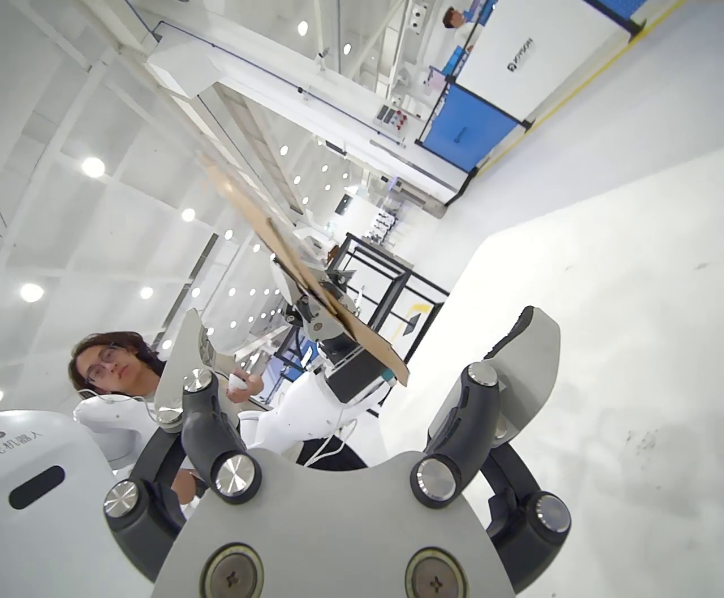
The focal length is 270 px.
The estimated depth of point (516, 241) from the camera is 566 millimeters.
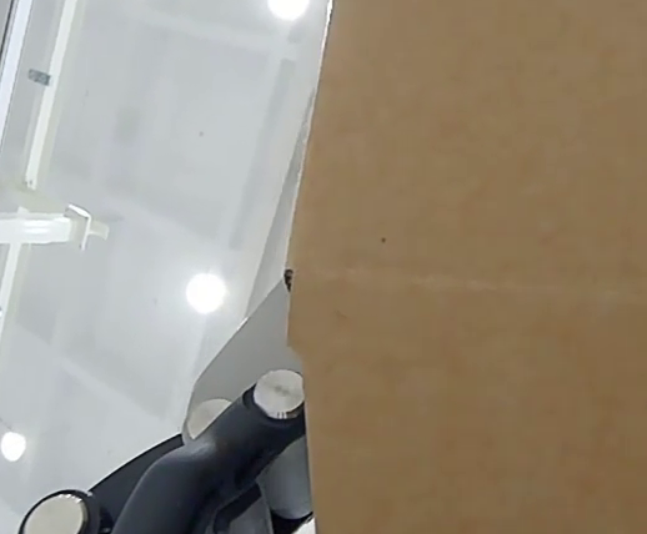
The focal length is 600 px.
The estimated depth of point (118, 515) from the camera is 83 millimeters.
